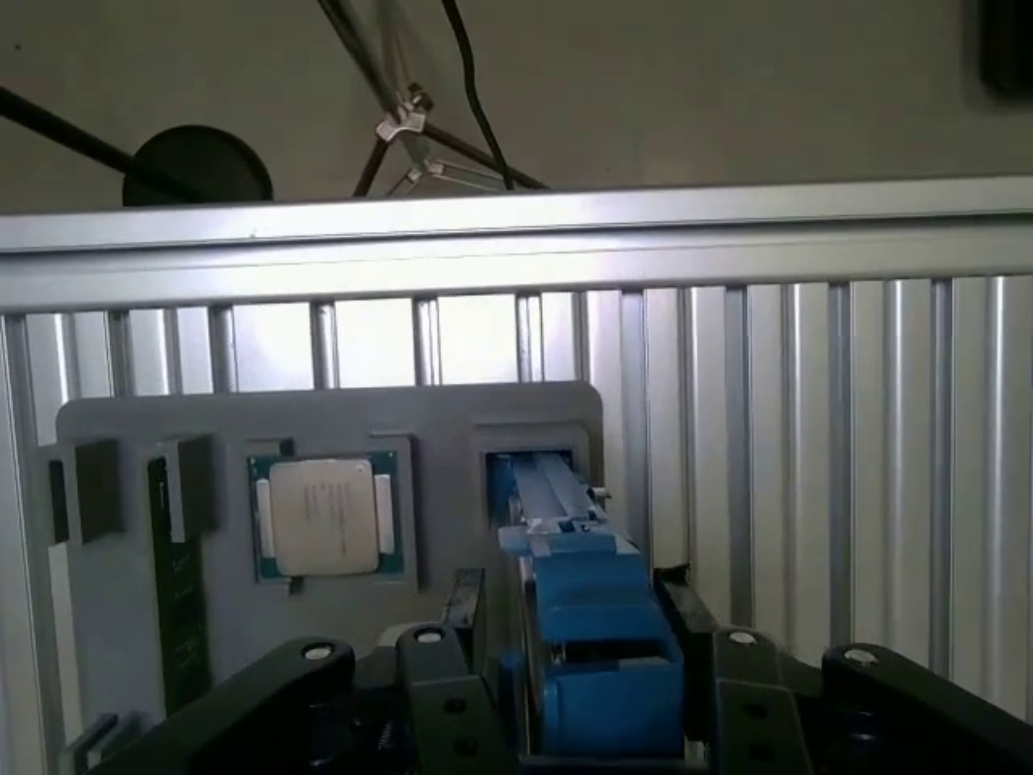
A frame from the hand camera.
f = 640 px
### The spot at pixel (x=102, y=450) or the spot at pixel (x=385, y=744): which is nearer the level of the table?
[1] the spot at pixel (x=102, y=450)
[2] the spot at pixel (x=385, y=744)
1

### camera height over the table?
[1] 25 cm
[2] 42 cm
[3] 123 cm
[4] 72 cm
1

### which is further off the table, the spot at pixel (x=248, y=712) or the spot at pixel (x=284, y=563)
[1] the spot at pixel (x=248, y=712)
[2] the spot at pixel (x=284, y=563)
1

